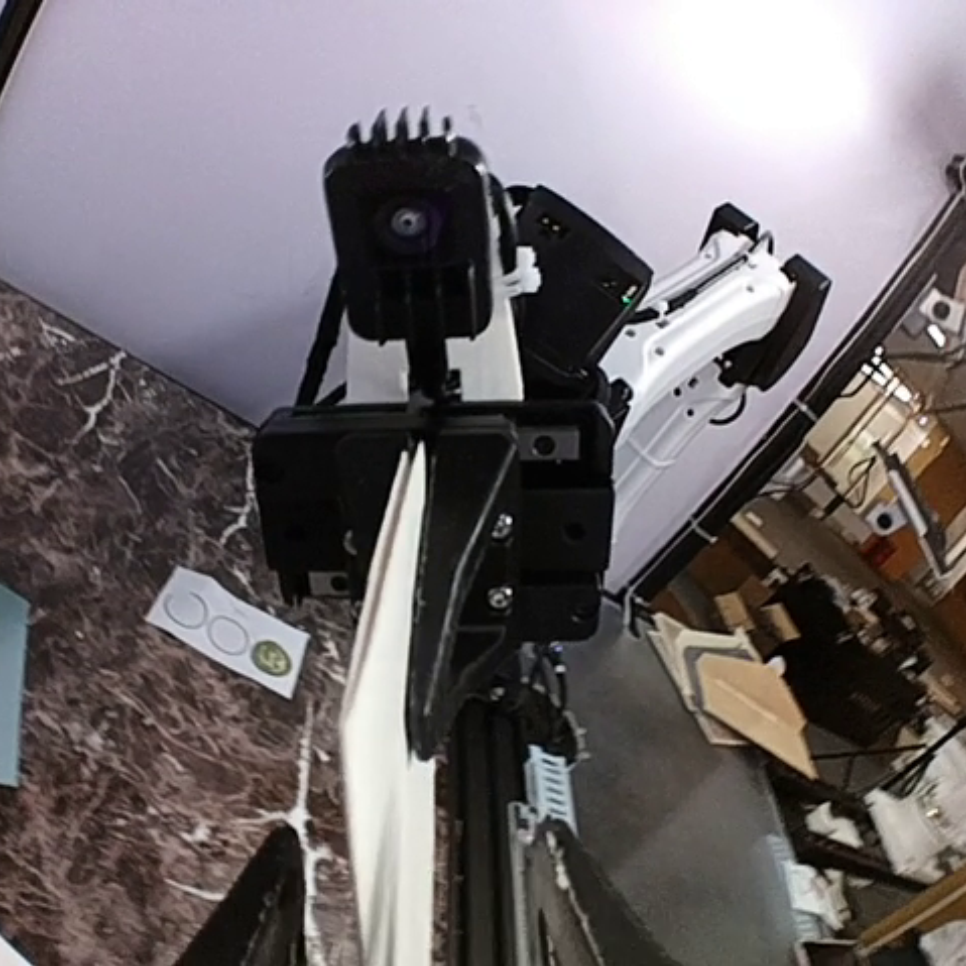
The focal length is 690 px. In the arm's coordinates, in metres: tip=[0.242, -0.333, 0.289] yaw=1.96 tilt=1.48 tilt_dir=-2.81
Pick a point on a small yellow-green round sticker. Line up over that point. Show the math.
Small yellow-green round sticker: pixel (271, 656)
Where the gripper would land: below the image
Error right in the image ≈ 0.051 m
Error up in the image ≈ 0.309 m
Image right, in the arm's axes = (cos(yaw), sin(yaw)) = (cos(1.96), sin(1.96)) = (-0.379, 0.925)
Image up, in the arm's axes = (-sin(yaw), cos(yaw)) = (-0.925, -0.379)
Move = error right × image right + error up × image up = 0.051 × (-0.379, 0.925) + 0.309 × (-0.925, -0.379) = (-0.305, -0.070) m
Goal = tip + move = (0.242, -0.333) + (-0.305, -0.070) = (-0.063, -0.403) m
Length of the move = √((-0.305)² + (-0.070)²) = 0.313 m
Lined up before moving (within 0.02 m)? 0.313 ≥ 0.02, so no
